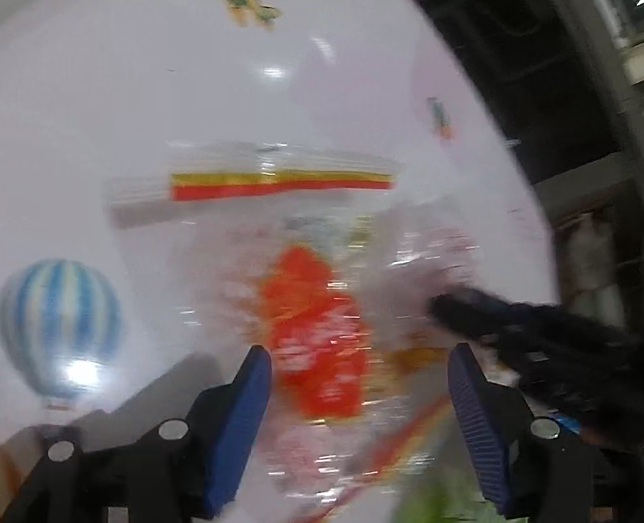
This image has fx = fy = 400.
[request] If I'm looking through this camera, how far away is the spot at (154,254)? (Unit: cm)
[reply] It's about 13.0 cm away.
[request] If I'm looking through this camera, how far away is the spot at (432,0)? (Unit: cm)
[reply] It's about 116.3 cm away.
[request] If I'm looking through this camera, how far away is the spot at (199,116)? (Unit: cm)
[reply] It's about 15.7 cm away.
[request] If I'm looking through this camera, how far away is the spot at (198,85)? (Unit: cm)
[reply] It's about 16.0 cm away.
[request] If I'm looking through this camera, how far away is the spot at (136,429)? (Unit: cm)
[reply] It's about 10.7 cm away.
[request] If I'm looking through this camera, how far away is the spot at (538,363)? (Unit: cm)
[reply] It's about 14.5 cm away.
